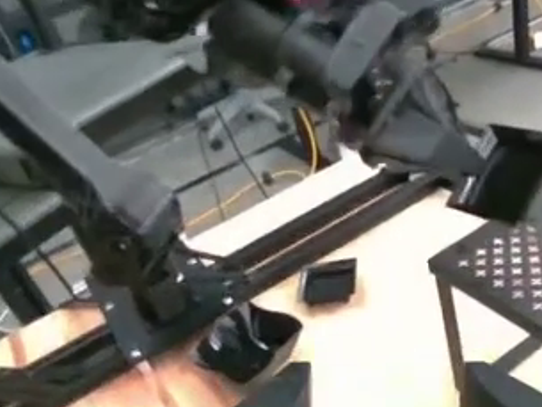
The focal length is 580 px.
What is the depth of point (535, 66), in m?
3.021
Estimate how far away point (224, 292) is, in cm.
61.9
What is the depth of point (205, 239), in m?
0.766
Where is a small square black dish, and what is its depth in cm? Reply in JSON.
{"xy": [326, 285], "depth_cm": 61.7}
